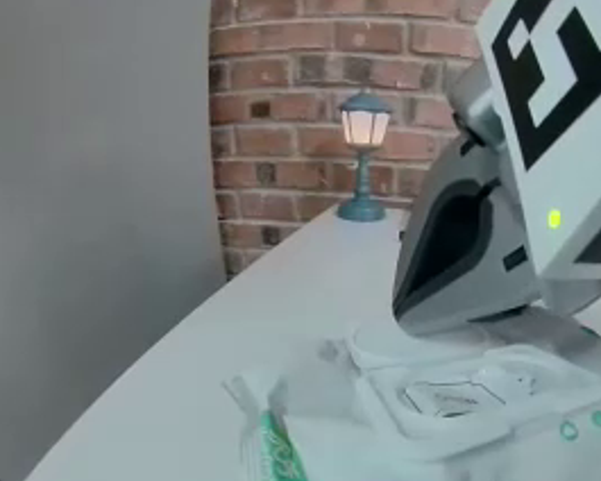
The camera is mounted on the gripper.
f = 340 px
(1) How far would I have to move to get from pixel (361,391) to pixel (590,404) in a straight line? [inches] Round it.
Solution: Best guess: 4 inches.
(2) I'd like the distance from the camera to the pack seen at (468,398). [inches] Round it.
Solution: Maybe 4 inches.
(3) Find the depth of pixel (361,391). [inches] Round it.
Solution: Close to 5 inches.
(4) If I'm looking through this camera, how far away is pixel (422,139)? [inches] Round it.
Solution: The camera is 22 inches from pixel (422,139).
